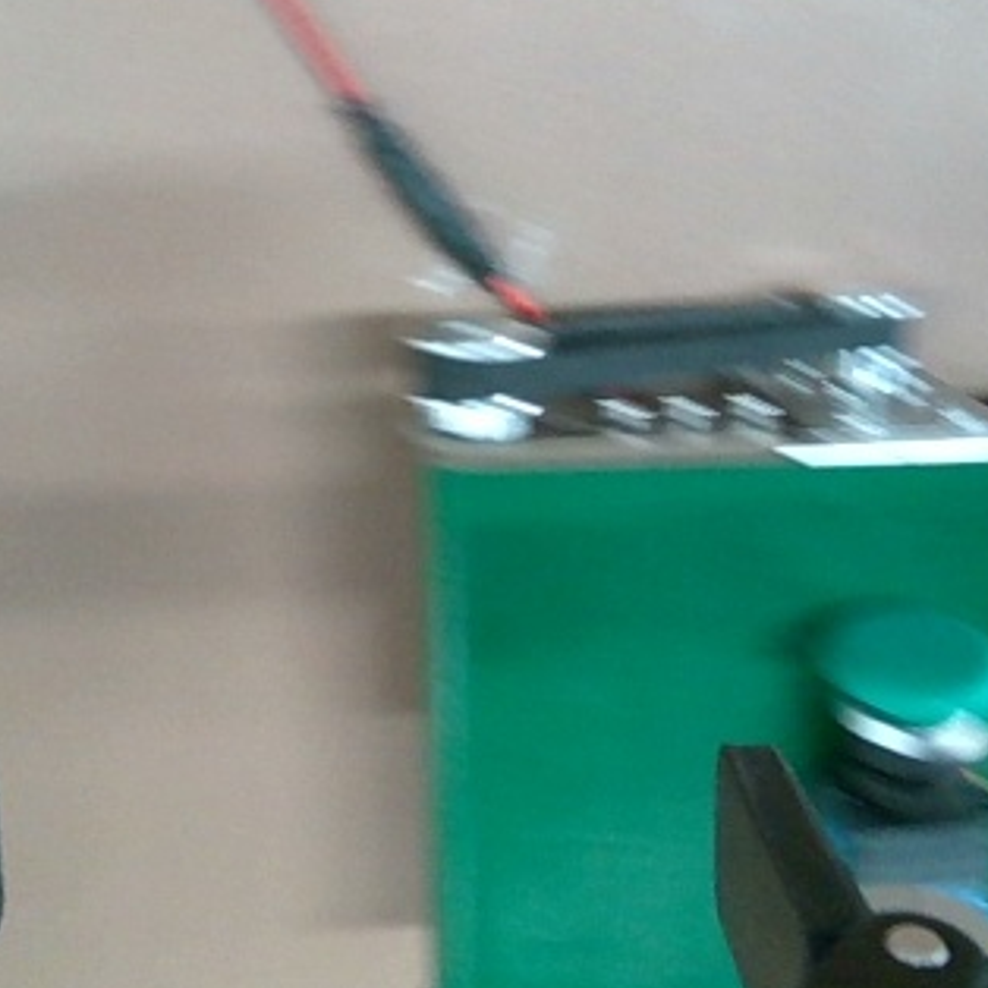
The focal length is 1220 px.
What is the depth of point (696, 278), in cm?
32.4
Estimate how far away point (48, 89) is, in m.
0.30
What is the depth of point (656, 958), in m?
0.29
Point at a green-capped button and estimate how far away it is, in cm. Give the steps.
Pixel: (917, 668)
Edge pixels: (923, 611), (923, 725)
Span in the image = 725 − 611 = 114 px
True span ≈ 2.5 cm
Depth = focal length × true span / span in the image = 1220 × 2.5 / 114 = 26.8 cm
